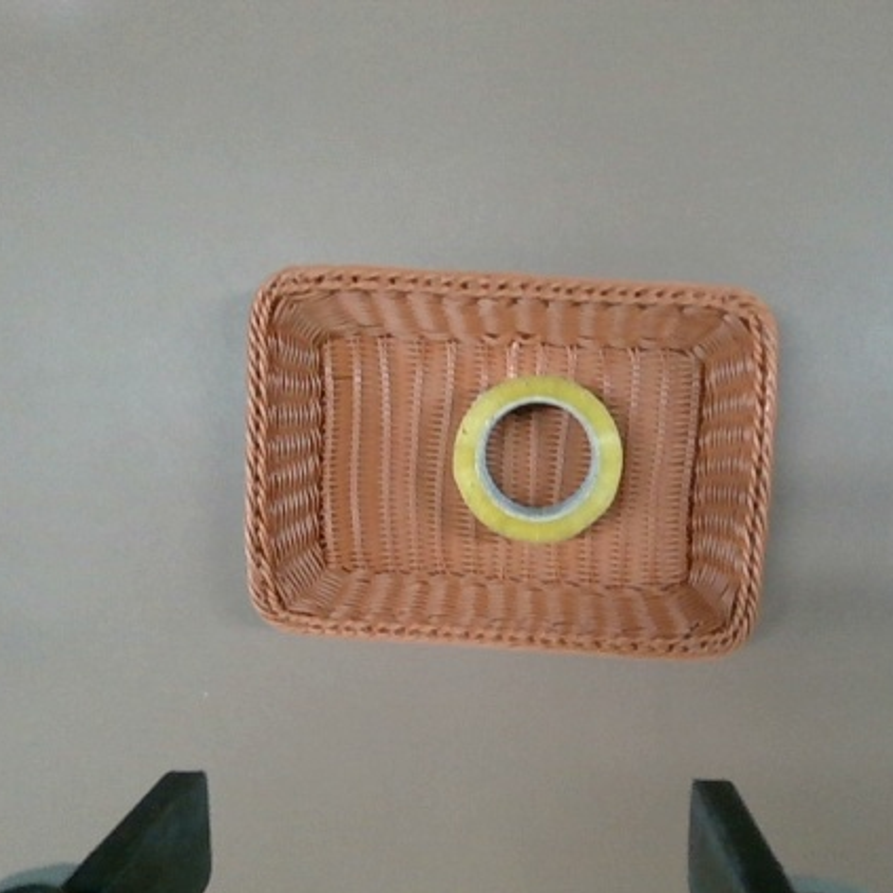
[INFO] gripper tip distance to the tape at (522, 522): 41 centimetres.
